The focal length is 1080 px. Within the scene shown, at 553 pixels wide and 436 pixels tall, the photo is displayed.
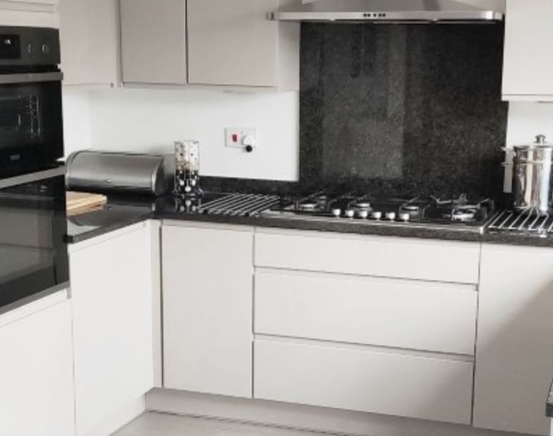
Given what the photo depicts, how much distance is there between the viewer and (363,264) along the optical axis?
4074 millimetres

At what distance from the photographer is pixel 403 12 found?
3.97 metres

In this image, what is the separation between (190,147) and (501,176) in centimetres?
131

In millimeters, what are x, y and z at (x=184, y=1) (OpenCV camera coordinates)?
(-368, -863, 4378)

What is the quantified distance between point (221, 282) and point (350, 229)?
1.90 feet

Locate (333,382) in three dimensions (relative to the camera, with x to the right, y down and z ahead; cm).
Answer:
(22, 64, 417)

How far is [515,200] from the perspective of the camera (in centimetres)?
417

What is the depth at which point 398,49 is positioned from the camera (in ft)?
14.5

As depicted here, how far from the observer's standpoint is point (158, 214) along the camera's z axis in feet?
14.1

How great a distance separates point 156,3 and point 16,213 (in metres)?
1.38

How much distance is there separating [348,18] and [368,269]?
93 cm

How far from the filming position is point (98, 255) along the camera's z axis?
3.91 meters

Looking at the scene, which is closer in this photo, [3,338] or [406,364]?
[3,338]

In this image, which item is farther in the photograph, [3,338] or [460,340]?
[460,340]

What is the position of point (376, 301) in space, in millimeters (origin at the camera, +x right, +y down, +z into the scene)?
(378, 318, 4068)

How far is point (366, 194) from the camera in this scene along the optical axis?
454 cm

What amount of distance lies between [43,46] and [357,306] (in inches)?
59.4

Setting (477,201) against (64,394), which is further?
(477,201)

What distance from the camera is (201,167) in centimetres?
478

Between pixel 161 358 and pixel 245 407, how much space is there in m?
0.40

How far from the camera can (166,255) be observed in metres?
4.33
